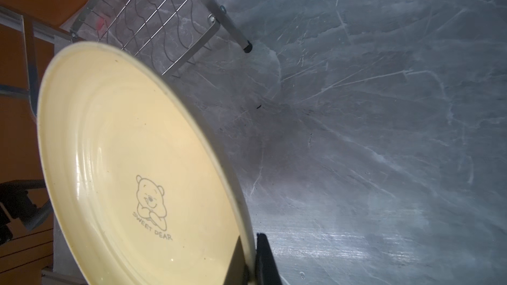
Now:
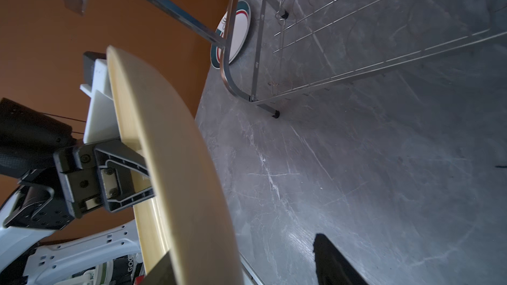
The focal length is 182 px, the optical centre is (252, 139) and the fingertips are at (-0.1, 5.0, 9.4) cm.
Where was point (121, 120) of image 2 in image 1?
out of view
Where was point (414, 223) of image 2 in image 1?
[242, 165]
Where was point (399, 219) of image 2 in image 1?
[235, 169]
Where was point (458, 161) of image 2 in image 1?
[243, 114]
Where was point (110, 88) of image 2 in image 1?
out of view
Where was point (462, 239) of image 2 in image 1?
[262, 159]
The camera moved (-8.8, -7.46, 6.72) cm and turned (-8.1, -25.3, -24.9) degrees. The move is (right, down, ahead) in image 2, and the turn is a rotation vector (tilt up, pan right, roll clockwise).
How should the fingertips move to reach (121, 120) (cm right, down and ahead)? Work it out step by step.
Same point in image 1: out of view, so can't triangulate
Depth ~ 17.8 cm
Right of the camera = (x - centre x) * depth / focal length = (121 - 252) * 17.8 / 182 = -12.8 cm
Down from the camera = (y - centre y) * depth / focal length = (120 - 139) * 17.8 / 182 = -1.9 cm
From the fingertips = (right, down, depth) - fingertips = (-12.8, -1.9, 17.8) - (-0.1, 5.0, 9.4) = (-12.7, -6.9, 8.4) cm
Would the fingertips close on that exact spot? no
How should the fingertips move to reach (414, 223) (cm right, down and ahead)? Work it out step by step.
Same point in image 1: (242, 165)
Lens distortion: small
Corrected for the turn = (242, 165) rotated by (8.1, 25.3, 24.9) degrees = (318, 151)
Parallax in x = 318 - 414 = -96 px
Pixels from centre = 318 - 252 = 66 px
Depth = (focal length * move right - pixels from centre * move ahead) / parallax = (182 * (-8.8) - 66 * 6.72) / (-96) = (-1601.6 - 443.52) / (-96) = -2045.12 / (-96) = 21.3 cm
Right of the camera ~ 19.0 cm
Down from the camera ~ 9.2 cm
From the fingertips = (right, down, depth) - fingertips = (19.0, 9.2, 21.3) - (-0.1, 5.0, 9.4) = (19.1, 4.2, 11.9) cm
Would the fingertips close on that exact spot? no
